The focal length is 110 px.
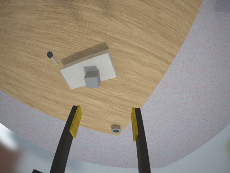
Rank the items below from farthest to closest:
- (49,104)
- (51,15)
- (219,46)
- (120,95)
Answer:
1. (219,46)
2. (49,104)
3. (120,95)
4. (51,15)

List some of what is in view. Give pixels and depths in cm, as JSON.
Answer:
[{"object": "nut", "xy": [116, 127], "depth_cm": 43.3}, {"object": "box", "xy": [89, 64], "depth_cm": 25.3}, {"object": "cube", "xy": [92, 79], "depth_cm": 24.1}, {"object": "key", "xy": [51, 56], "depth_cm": 27.5}]

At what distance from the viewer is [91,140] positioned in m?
2.239

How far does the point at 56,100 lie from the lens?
14.91 inches

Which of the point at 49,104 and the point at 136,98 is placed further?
the point at 49,104

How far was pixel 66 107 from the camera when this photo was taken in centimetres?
40.1

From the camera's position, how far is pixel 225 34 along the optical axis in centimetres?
78.6

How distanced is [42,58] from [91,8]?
0.697 ft

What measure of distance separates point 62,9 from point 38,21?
0.086 m

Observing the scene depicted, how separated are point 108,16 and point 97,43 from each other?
0.237ft

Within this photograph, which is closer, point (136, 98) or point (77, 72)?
point (77, 72)

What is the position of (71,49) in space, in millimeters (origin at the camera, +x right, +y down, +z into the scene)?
(-118, -100, 267)

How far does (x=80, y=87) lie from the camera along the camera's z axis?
34.0 cm

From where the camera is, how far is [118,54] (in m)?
0.274

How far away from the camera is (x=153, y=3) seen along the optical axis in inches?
7.58

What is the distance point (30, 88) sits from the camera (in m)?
0.353

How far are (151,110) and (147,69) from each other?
1.426 m

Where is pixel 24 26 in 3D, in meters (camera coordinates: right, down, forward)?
(-0.280, -0.184, 0.216)
